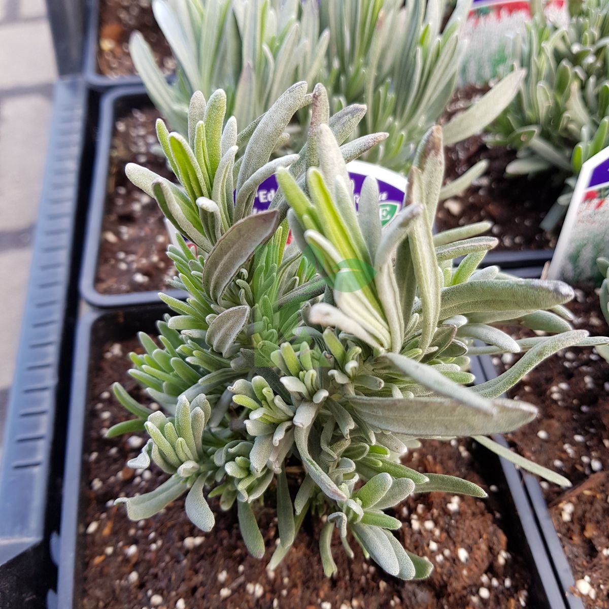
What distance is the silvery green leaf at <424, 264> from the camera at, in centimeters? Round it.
16 cm
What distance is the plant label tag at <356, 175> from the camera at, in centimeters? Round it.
23 cm
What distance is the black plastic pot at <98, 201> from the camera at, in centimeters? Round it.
29 cm
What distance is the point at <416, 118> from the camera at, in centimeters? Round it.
25 cm
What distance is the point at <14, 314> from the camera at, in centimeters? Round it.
34 cm
